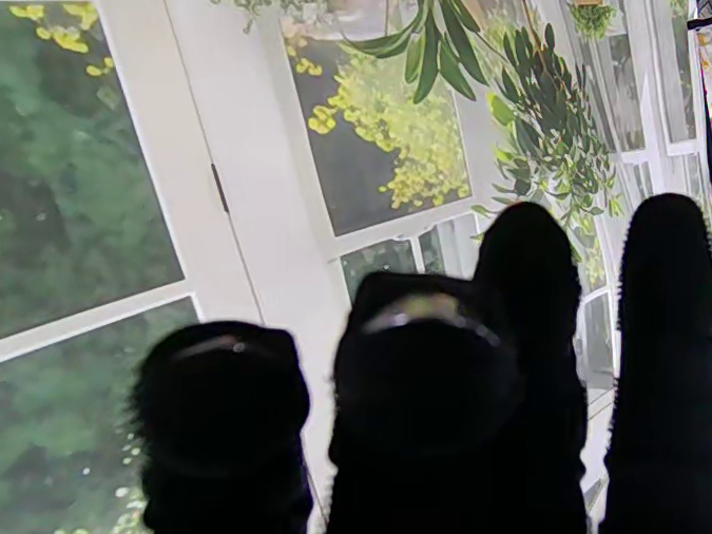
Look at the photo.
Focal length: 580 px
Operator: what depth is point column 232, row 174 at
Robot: About 486mm.
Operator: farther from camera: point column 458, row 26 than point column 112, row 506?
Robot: yes
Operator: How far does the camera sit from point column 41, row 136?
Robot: It's about 412mm away.
